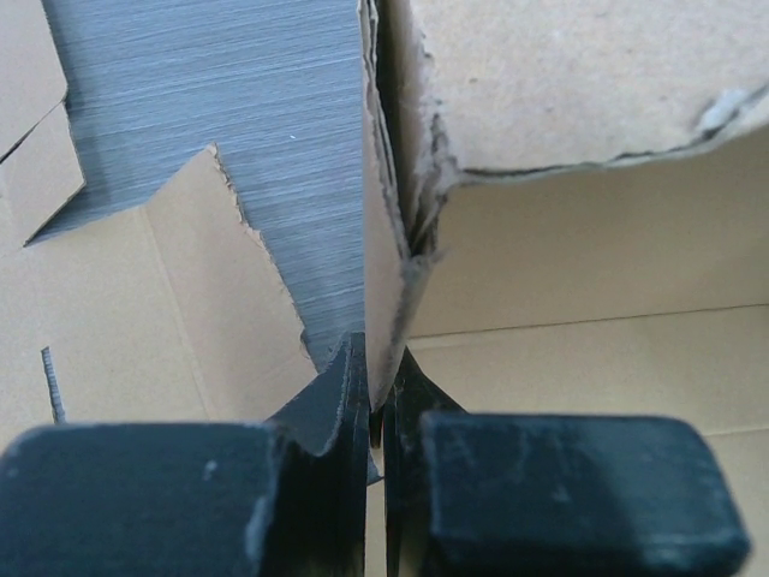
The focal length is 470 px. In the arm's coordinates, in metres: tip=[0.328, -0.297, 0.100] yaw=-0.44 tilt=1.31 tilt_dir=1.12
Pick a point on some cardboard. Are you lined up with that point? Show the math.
Cardboard: at (159, 305)
Where the gripper would land, going straight down: (371, 402)
Gap right in the picture: about -0.108 m
Gap up in the picture: about 0.049 m
Picture right, in the arm's axes = (cos(yaw), sin(yaw)) = (cos(-0.44), sin(-0.44)) = (0.905, -0.426)
Picture up, in the arm's axes = (-sin(yaw), cos(yaw)) = (0.426, 0.905)
Move = gap right * picture right + gap up * picture up = -0.108 * (0.905, -0.426) + 0.049 * (0.426, 0.905) = (-0.077, 0.090) m
New position = tip + move = (0.328, -0.297) + (-0.077, 0.090) = (0.251, -0.207) m
Length of the move = sqrt((-0.077)^2 + 0.090^2) = 0.118 m
Lined up (within 0.02 m)? 0.118 >= 0.02, so no
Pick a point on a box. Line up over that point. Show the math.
Box: at (626, 305)
Where the gripper would land, going straight down: (371, 402)
Gap right in the picture: about 0.120 m
Gap up in the picture: about 0.040 m
Picture right, in the arm's axes = (cos(yaw), sin(yaw)) = (cos(-0.44), sin(-0.44)) = (0.905, -0.426)
Picture up, in the arm's axes = (-sin(yaw), cos(yaw)) = (0.426, 0.905)
Move = gap right * picture right + gap up * picture up = 0.120 * (0.905, -0.426) + 0.040 * (0.426, 0.905) = (0.126, -0.015) m
New position = tip + move = (0.328, -0.297) + (0.126, -0.015) = (0.454, -0.312) m
Length of the move = sqrt(0.126^2 + (-0.015)^2) = 0.127 m
Lined up before moving (within 0.02 m)? 0.127 >= 0.02, so no
